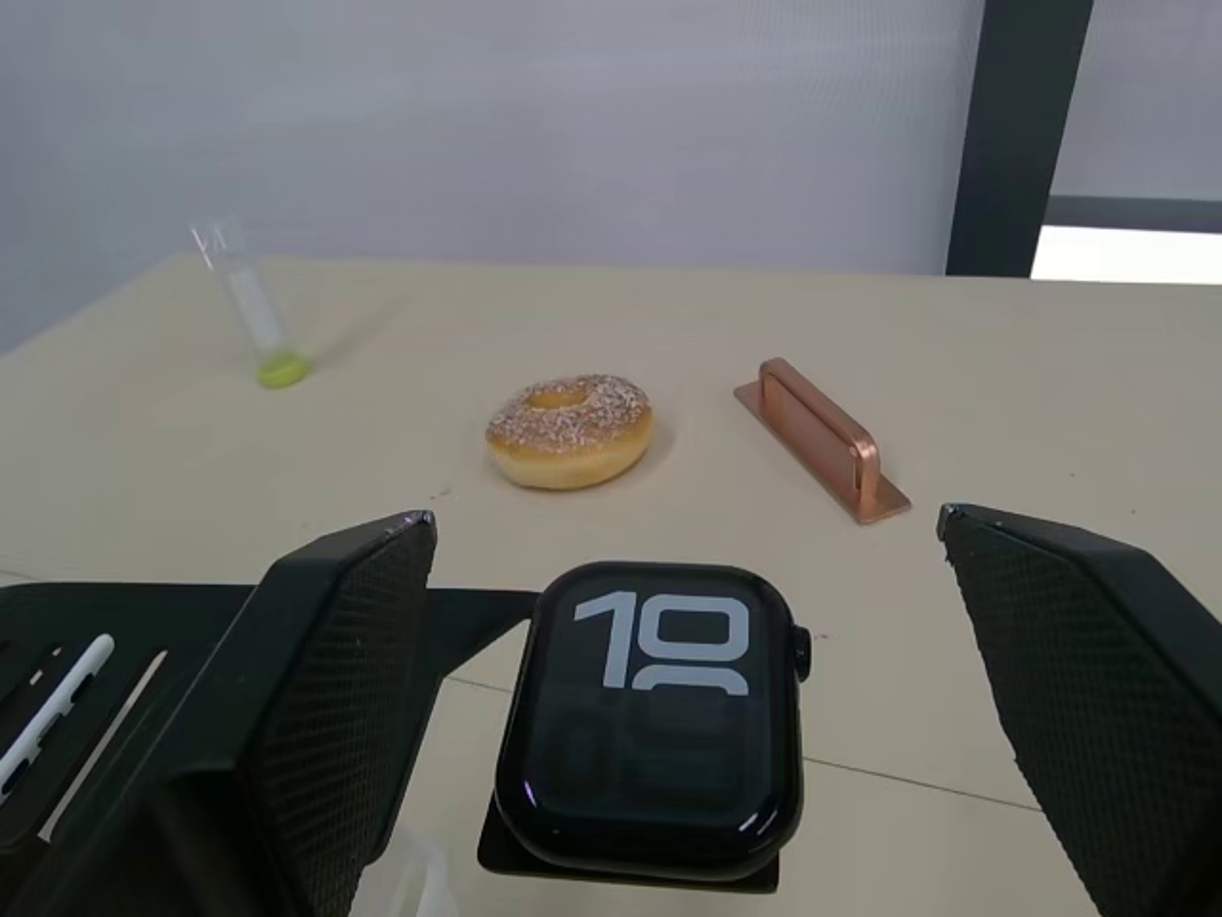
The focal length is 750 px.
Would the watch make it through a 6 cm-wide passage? yes
